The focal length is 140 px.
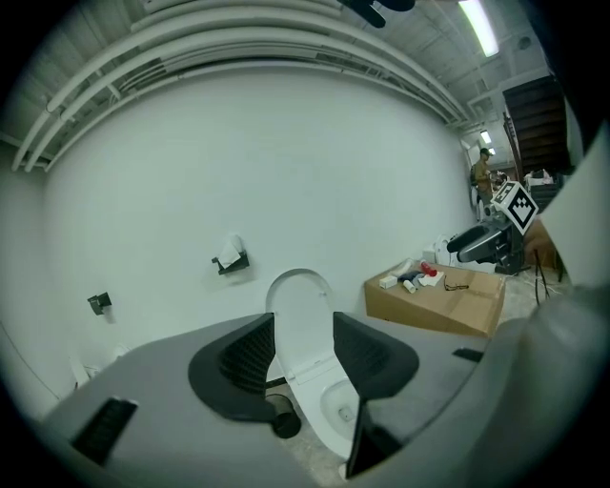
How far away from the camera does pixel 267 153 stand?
0.782 metres

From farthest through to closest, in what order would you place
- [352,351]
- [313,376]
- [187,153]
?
[187,153] > [313,376] > [352,351]

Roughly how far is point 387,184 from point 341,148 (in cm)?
48.8

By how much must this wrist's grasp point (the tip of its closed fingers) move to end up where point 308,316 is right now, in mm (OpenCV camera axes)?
(11, 317, 577)

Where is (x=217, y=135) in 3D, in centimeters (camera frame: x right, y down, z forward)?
(-53.2, -66.6, 68.1)

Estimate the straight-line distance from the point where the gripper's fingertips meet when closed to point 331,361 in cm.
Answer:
78.5

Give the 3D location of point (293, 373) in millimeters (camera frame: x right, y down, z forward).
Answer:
(-58, 653, 584)

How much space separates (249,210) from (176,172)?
51.0 cm

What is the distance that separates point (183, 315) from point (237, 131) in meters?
1.195

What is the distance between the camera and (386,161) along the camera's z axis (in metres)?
1.054

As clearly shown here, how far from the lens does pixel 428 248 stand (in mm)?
1109

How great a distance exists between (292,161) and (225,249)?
2.137 ft

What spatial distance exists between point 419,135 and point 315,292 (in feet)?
7.009

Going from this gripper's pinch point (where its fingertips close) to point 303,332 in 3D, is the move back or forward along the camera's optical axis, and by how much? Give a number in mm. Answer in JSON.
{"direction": "forward", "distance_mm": 558}

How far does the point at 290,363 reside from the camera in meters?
0.616

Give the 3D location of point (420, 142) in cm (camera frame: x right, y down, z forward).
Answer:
(138.5, -121.7, 122.7)

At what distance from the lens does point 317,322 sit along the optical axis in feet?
2.291

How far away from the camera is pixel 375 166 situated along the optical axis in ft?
3.337

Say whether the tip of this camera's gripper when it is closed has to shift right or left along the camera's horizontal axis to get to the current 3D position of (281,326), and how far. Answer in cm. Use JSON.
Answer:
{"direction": "left", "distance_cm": 11.9}

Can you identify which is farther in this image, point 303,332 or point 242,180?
point 242,180

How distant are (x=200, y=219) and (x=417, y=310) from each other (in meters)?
1.275

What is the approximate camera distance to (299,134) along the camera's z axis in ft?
2.727

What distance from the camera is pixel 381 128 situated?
3.404 feet

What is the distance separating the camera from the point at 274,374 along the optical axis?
88.5 centimetres

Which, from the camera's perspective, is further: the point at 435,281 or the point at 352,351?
the point at 435,281

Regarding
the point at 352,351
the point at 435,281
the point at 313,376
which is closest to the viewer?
the point at 352,351
